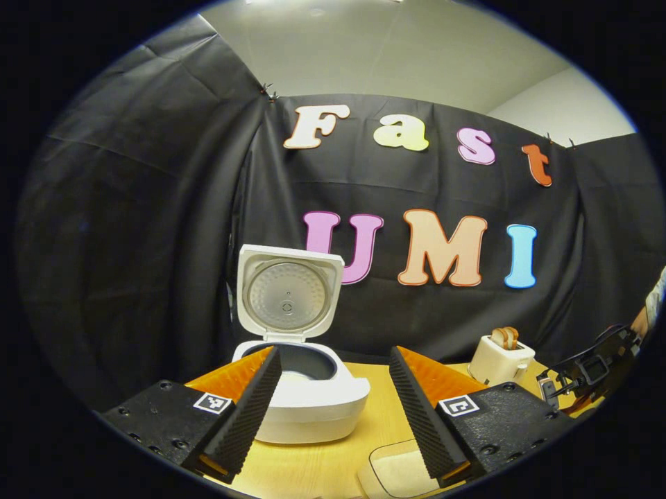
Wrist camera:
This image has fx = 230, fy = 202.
[request] From this vantage point, how far off is the spot at [279, 402]? Measure in millimetres. Just the number.
[reply] 217
[request] From this vantage point, how far off is the spot at [363, 291]? Measure in millimetres. Just the number.
[reply] 818
[request] From this vantage point, how far off is the spot at [439, 379]? Measure in millimetres. Just the number.
[reply] 91
[request] From this vantage point, how far off is the spot at [392, 242]? Measure in millimetres. Just the number.
[reply] 799
[request] From this vantage point, how far off is the spot at [401, 128]? Measure in millimetres. Just the number.
[reply] 796
[request] From this vantage point, how far off is the spot at [341, 346]? Measure in millimetres. Just the number.
[reply] 824
[request] At what distance from the camera does the spot at [362, 336] appear? Measure in millimetres. Just the number.
[reply] 811
